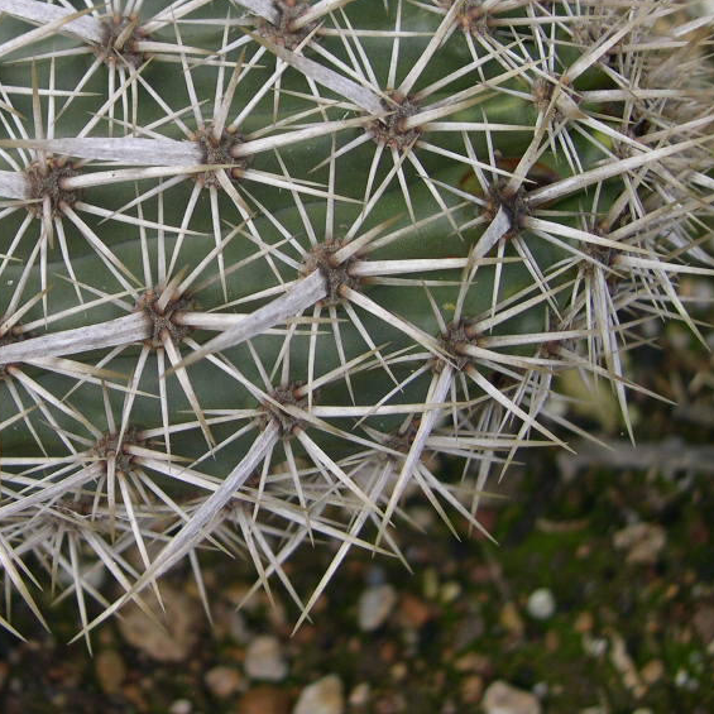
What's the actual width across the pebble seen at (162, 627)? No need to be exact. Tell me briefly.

Edge to edge, the pebble seen at (162, 627) spans 1 cm.

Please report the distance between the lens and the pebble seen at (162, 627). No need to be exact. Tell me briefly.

The range from the camera to the pebble seen at (162, 627) is 20 cm.

